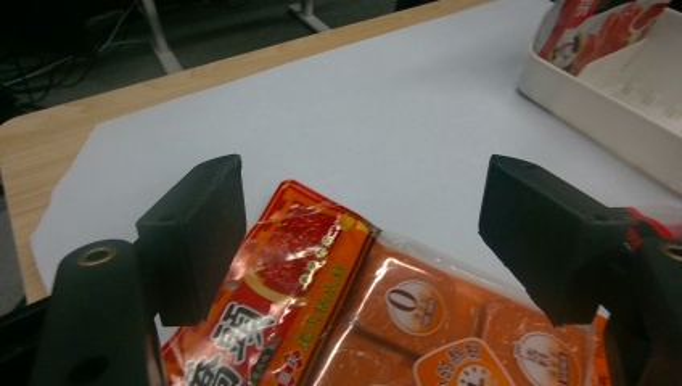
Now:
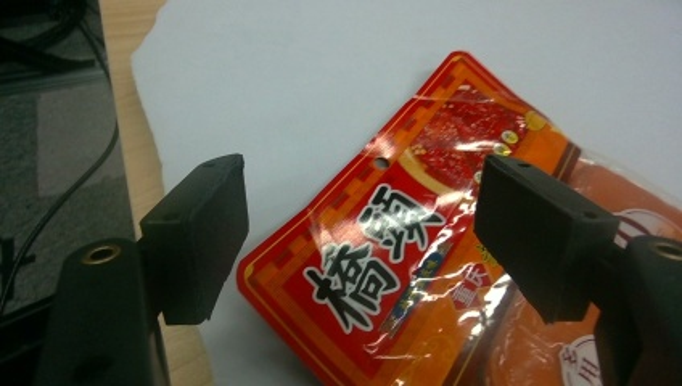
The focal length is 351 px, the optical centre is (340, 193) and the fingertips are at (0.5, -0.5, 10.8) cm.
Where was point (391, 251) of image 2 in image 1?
[236, 355]
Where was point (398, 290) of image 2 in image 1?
[240, 384]
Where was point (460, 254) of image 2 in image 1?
[285, 346]
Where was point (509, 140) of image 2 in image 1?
[326, 243]
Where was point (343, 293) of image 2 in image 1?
out of view
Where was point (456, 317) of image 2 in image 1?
out of view
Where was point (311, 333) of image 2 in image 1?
out of view
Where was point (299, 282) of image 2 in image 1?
out of view
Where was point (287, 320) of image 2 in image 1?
out of view
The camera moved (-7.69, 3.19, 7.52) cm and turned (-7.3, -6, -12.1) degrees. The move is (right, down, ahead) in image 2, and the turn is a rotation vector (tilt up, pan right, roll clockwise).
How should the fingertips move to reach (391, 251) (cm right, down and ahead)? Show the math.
Same point in image 1: (236, 355)
Lens distortion: small
Corrected for the turn = (236, 355) rotated by (7.3, 6, 12.1) degrees = (254, 281)
Shift in x = 254 - 391 = -137 px
Pixels from centre = 254 - 340 = -86 px
Depth = (focal length * move right - pixels from centre * move ahead) / shift = (351 * (-7.69) - (-86) * 7.52) / (-137) = (-2699.19 - (-646.72)) / (-137) = -2052.47 / (-137) = 15.0 cm
Right of the camera = (x - centre x) * depth / focal length = (391 - 340) * 15.0 / 351 = 2.2 cm
Down from the camera = (y - centre y) * depth / focal length = (251 - 193) * 15.0 / 351 = 2.5 cm
From the fingertips = (right, down, depth) - fingertips = (2.2, 2.5, 15.0) - (0.5, -0.5, 10.8) = (1.7, 3.0, 4.2) cm
Would closing now pinch that exact spot? no
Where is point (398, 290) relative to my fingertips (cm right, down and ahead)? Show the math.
Same point in image 1: (240, 384)
Lens distortion: small
Corrected for the turn = (240, 384) rotated by (7.3, 6, 12.1) degrees = (253, 307)
Shift in x = 253 - 398 = -145 px
Pixels from centre = 253 - 340 = -87 px
Depth = (focal length * move right - pixels from centre * move ahead) / shift = (351 * (-7.69) - (-87) * 7.52) / (-145) = (-2699.19 - (-654.24)) / (-145) = -2044.95 / (-145) = 14.1 cm
Right of the camera = (x - centre x) * depth / focal length = (398 - 340) * 14.1 / 351 = 2.3 cm
Down from the camera = (y - centre y) * depth / focal length = (290 - 193) * 14.1 / 351 = 3.9 cm
From the fingertips = (right, down, depth) - fingertips = (2.3, 3.9, 14.1) - (0.5, -0.5, 10.8) = (1.8, 4.4, 3.3) cm
Would closing now pinch that exact spot? no
